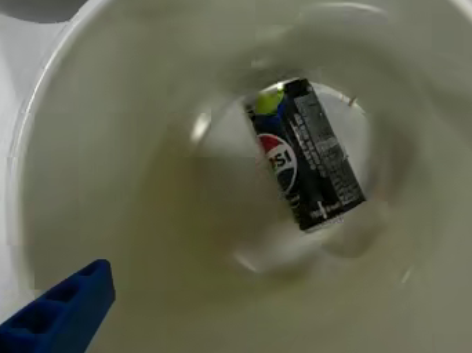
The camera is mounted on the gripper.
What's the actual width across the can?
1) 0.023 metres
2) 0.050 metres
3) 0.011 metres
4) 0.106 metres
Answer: 2
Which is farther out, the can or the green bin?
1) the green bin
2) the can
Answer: 2
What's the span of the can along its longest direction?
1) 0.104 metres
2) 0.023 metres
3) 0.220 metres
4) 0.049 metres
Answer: 1
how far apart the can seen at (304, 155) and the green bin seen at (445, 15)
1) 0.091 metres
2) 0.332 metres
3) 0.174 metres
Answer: 3
